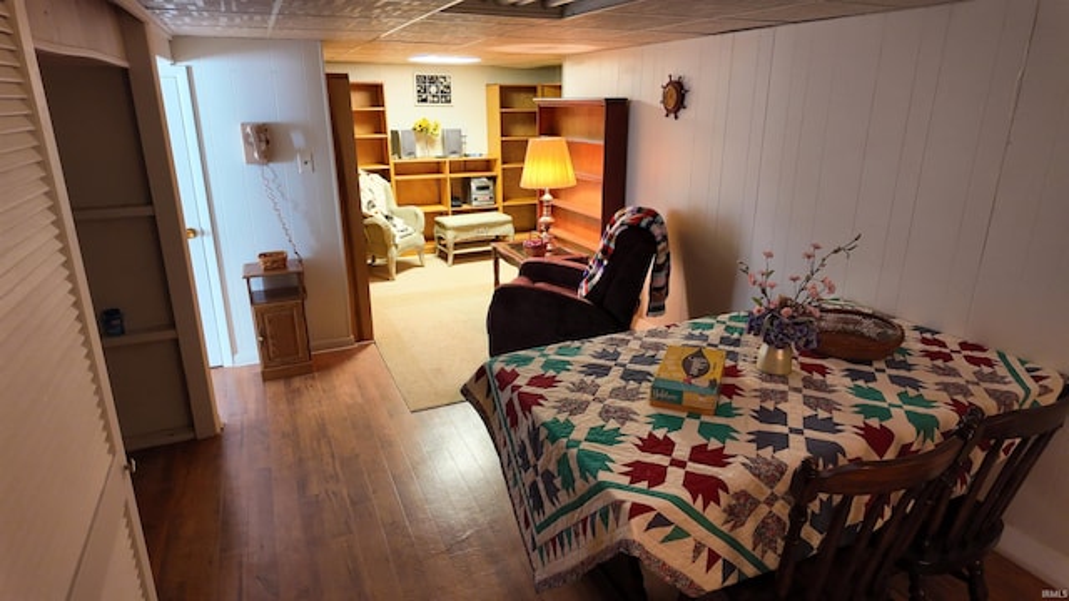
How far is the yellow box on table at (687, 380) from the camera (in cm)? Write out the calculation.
Endpoints: (655, 372), (721, 384)
True size ≈ 19.3 cm
Apparent size = sqrt((721 - 655)^2 + (384 - 372)^2) = 67 px
Focal length ≈ 610 px
Distance from the camera = focal length * true size / apparent size = 610 * 19.3 / 67 = 175.7 cm
